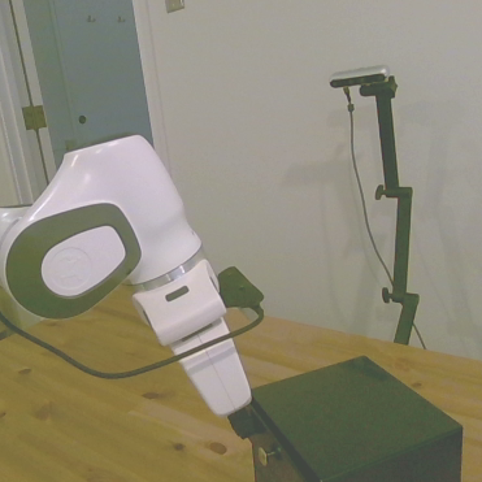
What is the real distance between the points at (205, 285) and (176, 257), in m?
0.037
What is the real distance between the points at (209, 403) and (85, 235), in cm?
17.4
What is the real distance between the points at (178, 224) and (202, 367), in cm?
12.7
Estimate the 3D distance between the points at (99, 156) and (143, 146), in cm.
4.2
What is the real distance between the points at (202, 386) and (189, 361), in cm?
2.3
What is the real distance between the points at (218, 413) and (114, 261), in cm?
15.6
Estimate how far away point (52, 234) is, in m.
0.395
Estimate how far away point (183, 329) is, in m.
0.422
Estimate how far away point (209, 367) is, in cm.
42.3
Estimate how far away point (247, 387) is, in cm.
43.0
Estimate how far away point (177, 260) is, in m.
0.458
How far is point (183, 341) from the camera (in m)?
0.431
